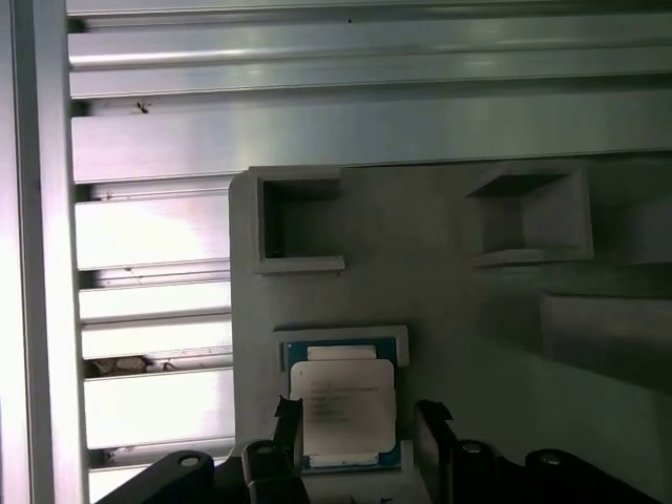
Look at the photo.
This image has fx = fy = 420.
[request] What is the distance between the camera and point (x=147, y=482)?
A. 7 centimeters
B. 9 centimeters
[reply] B.
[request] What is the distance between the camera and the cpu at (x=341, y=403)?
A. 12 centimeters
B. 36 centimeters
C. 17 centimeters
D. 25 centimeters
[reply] C.
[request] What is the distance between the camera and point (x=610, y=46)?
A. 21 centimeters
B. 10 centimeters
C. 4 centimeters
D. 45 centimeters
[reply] A.
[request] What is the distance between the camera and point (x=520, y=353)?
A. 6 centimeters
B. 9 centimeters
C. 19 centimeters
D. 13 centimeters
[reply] C.
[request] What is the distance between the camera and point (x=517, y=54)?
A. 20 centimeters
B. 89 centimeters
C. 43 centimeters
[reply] A.
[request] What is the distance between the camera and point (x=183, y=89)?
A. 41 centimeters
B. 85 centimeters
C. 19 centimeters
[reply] C.
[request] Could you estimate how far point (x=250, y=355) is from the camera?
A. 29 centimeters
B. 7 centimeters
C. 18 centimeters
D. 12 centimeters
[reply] C.
